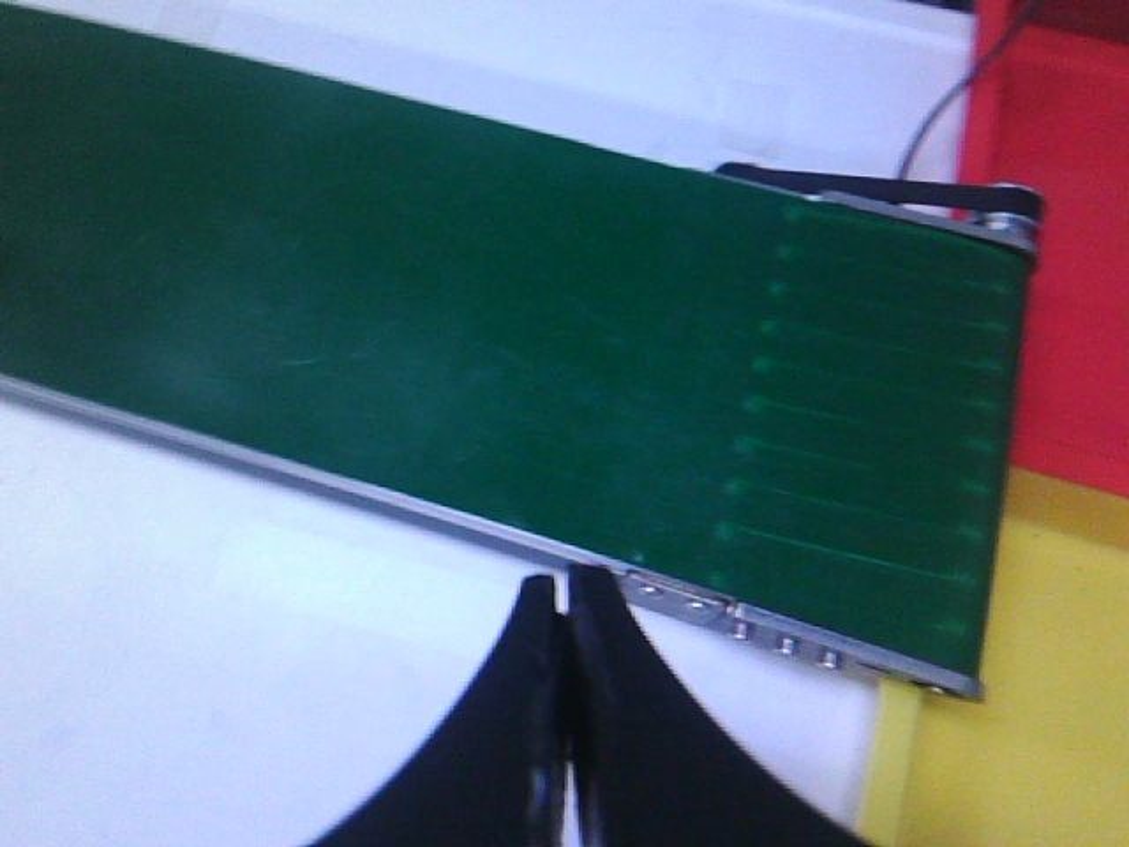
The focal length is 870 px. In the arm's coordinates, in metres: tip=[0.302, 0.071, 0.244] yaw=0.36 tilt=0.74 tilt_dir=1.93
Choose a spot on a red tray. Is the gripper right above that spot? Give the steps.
Red tray: pixel (1066, 247)
Spot straight below the gripper: (581, 702)
Gap right in the picture ≈ 0.219 m
Gap up in the picture ≈ 0.189 m
Picture right, in the arm's axes = (cos(yaw), sin(yaw)) = (cos(0.36), sin(0.36)) = (0.936, 0.352)
Picture up, in the arm's axes = (-sin(yaw), cos(yaw)) = (-0.352, 0.936)
Move = gap right × picture right + gap up × picture up = 0.219 × (0.936, 0.352) + 0.189 × (-0.352, 0.936) = (0.138, 0.254) m
Goal = tip + move = (0.302, 0.071) + (0.138, 0.254) = (0.440, 0.325) m
Length of the move = √(0.138² + 0.254²) = 0.289 m
Lined up (within 0.02 m)? 0.289 ≥ 0.02, so no
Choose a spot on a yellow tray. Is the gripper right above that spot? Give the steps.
Yellow tray: pixel (1034, 706)
Spot straight below the gripper: (581, 702)
Gap right in the picture ≈ 0.170 m
Gap up in the picture ≈ 0.000 m
Picture right, in the arm's axes = (cos(yaw), sin(yaw)) = (cos(0.36), sin(0.36)) = (0.936, 0.352)
Picture up, in the arm's axes = (-sin(yaw), cos(yaw)) = (-0.352, 0.936)
Move = gap right × picture right + gap up × picture up = 0.170 × (0.936, 0.352) + 0.000 × (-0.352, 0.936) = (0.159, 0.060) m
Goal = tip + move = (0.302, 0.071) + (0.159, 0.060) = (0.461, 0.131) m
Length of the move = √(0.159² + 0.060²) = 0.170 m
Lined up (within 0.02 m)? 0.170 ≥ 0.02, so no
